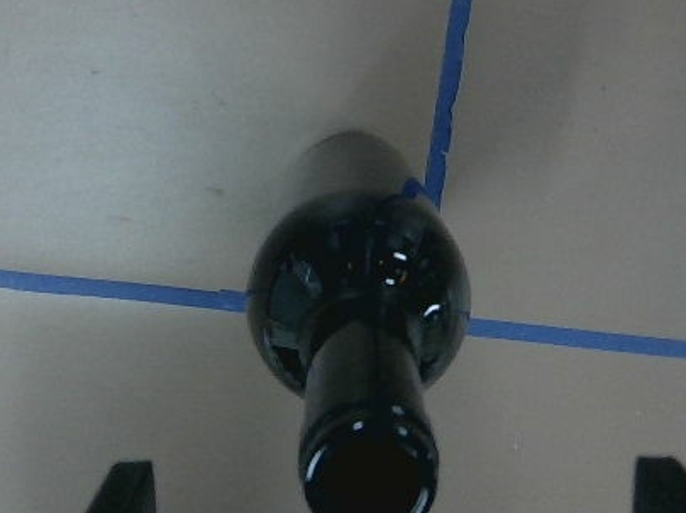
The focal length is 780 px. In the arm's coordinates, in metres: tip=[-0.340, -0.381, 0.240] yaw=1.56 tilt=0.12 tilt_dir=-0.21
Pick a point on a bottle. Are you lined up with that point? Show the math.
Bottle: pixel (359, 293)
Spot straight below the gripper: (388, 476)
Gap right in the picture ≈ -0.005 m
Gap up in the picture ≈ 0.017 m
Picture right, in the arm's axes = (cos(yaw), sin(yaw)) = (cos(1.56), sin(1.56)) = (0.011, 1.000)
Picture up, in the arm's axes = (-sin(yaw), cos(yaw)) = (-1.000, 0.011)
Move = gap right · picture right + gap up · picture up = -0.005 · (0.011, 1.000) + 0.017 · (-1.000, 0.011) = (-0.017, -0.005) m
Target = tip + move = (-0.340, -0.381) + (-0.017, -0.005) = (-0.357, -0.386) m
Length of the move = √((-0.017)² + (-0.005)²) = 0.018 m
Lined up (within 0.02 m)? 0.018 < 0.02, so yes
